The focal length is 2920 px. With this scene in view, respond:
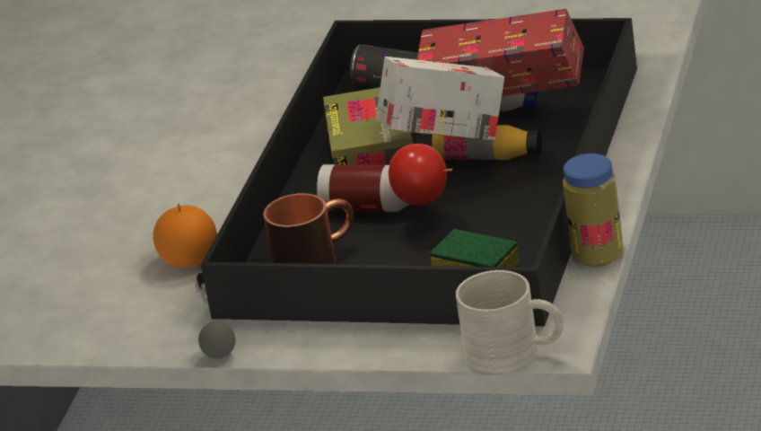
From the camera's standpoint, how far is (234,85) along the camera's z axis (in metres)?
3.90

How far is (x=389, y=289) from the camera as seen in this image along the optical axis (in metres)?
3.32

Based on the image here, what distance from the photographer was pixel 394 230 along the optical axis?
11.544 ft

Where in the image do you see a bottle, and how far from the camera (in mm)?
(484, 149), 3607 mm

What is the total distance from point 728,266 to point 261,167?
1.50m

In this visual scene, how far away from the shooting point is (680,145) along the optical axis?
4955 millimetres

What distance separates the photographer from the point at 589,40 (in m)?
3.77

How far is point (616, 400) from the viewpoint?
4.58 m

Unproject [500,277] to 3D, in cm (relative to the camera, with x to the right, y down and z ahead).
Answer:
(13.4, 7.0, 325.9)

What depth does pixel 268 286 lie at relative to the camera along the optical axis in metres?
3.37

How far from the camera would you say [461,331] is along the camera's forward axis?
10.633ft

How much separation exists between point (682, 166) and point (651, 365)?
18.29 inches

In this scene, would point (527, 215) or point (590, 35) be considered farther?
point (590, 35)

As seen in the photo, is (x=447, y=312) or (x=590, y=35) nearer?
(x=447, y=312)

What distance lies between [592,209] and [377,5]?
79.9 centimetres

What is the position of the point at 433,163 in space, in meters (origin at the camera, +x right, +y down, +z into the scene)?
(0.063, -0.061, 3.461)

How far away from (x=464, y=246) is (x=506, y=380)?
225 millimetres

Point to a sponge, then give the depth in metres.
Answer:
(475, 250), 3.386 metres

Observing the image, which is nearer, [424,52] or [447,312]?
[447,312]
